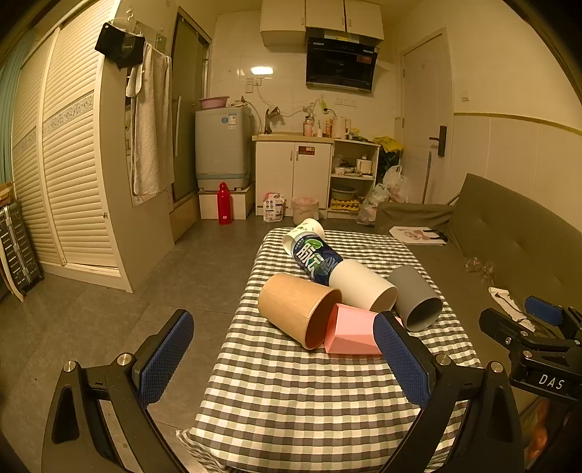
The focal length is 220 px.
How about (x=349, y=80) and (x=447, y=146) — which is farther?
(x=349, y=80)

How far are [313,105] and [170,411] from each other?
2689 millimetres

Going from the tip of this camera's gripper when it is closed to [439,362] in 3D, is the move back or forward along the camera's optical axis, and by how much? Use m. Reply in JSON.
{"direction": "back", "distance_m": 0.069}

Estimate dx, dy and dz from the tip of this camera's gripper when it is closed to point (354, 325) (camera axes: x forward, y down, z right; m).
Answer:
(0.114, 0.055, 0.084)

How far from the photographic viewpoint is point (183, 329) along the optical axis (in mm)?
94

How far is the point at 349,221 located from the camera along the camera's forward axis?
7.040 feet

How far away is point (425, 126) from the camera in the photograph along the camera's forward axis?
148.7cm

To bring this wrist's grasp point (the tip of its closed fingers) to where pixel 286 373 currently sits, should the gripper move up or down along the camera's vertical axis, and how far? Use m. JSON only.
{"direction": "down", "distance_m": 0.117}

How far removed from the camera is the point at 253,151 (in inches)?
81.37

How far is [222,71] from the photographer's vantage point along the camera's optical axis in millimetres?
1865

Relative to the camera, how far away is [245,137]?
1847 mm

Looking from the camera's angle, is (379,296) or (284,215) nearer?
(379,296)

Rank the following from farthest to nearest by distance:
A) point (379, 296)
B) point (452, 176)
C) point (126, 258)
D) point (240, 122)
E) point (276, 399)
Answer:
point (240, 122)
point (452, 176)
point (126, 258)
point (379, 296)
point (276, 399)

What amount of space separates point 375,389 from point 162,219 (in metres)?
1.580

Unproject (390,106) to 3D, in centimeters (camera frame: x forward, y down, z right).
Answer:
(194.7, -162.4, 121.9)

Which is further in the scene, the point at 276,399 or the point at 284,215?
the point at 284,215

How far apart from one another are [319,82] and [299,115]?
0.445m

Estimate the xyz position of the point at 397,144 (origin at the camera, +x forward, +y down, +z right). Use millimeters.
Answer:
(1940, -1097, 1196)

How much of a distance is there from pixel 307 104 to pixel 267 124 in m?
0.499

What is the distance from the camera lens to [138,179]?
104.6 centimetres

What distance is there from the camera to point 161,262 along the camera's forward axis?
1402 millimetres

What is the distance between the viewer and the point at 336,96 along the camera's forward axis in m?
1.978

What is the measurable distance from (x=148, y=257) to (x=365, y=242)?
1.282m

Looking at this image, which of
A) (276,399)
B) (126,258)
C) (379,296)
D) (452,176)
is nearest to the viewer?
(276,399)

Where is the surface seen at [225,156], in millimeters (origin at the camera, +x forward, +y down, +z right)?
(1863, -833, -520)

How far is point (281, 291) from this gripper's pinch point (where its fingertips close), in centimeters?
15.2

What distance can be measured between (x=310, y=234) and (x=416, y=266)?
280mm
